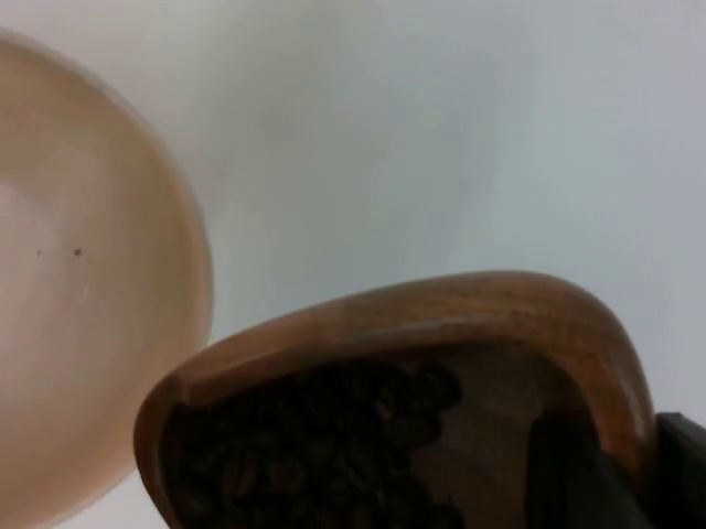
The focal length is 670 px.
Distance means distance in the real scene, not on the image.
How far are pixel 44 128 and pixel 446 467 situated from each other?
247 mm

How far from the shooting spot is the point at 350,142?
0.334 meters

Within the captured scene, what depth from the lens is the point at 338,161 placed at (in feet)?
1.089

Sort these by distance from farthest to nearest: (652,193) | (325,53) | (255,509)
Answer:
(652,193), (325,53), (255,509)

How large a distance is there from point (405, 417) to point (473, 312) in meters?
0.027

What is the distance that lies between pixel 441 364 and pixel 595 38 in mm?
307

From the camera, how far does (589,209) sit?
0.363 metres

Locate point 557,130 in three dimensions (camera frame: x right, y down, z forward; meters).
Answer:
(0.110, -0.082, 0.360)

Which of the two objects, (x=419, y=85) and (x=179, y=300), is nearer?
(x=179, y=300)

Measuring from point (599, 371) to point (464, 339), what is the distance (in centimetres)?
2.3

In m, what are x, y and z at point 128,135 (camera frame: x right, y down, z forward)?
(-0.101, -0.068, 0.307)

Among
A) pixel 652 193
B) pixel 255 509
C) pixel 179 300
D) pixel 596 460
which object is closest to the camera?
pixel 596 460

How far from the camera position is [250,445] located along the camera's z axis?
5.27 inches

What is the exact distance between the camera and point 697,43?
38.3 centimetres

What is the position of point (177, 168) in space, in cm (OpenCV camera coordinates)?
(-8.1, -5.4, 31.3)

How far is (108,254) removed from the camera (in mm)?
301

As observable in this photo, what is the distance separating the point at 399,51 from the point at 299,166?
80 mm

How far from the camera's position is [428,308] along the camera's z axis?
12.1 cm

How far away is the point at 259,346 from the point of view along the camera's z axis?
12.7cm

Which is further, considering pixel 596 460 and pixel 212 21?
pixel 212 21

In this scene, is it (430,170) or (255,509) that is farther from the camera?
(430,170)

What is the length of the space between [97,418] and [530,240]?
0.227 meters

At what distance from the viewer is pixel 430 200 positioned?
0.342 m
